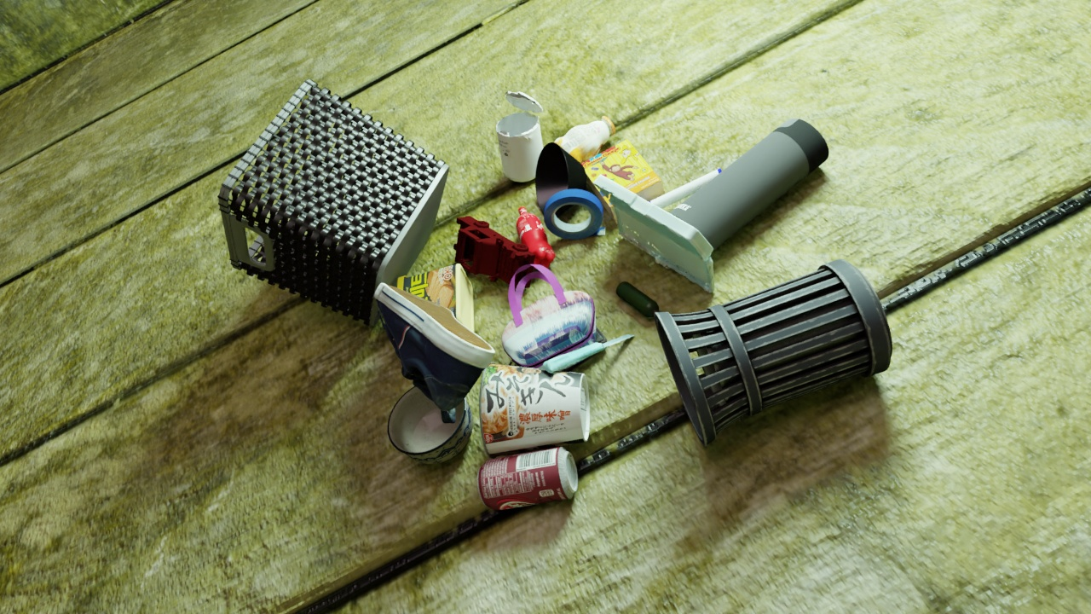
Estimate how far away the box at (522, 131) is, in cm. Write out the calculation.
Edges: (518, 92), (521, 182)
Actual size across the line of sight ≈ 15.4 cm
Size in the image = sqrt((521 - 518)^2 + (182 - 92)^2) = 90 px
Focal length ≈ 780 px
Distance = focal length * actual size / size in the image = 780 * 15.4 / 90 = 133.5 cm
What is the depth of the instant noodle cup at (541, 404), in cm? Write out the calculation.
Edges: (479, 409), (590, 409)
Actual size across the line of sight ≈ 14.1 cm
Size in the image = 590 - 479 = 111 px
Distance = focal length * actual size / size in the image = 780 * 14.1 / 111 = 99.1 cm
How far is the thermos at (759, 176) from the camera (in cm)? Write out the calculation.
Edges: (695, 227), (817, 130)
Actual size across the line of sight ≈ 22.4 cm
Size in the image = sqrt((817 - 695)^2 + (227 - 130)^2) = 156 px
Distance = focal length * actual size / size in the image = 780 * 22.4 / 156 = 112.0 cm
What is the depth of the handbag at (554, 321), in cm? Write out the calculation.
Edges: (537, 264), (537, 367)
Actual size across the line of sight ≈ 14.4 cm
Size in the image = 367 - 264 = 103 px
Distance = focal length * actual size / size in the image = 780 * 14.4 / 103 = 109.0 cm
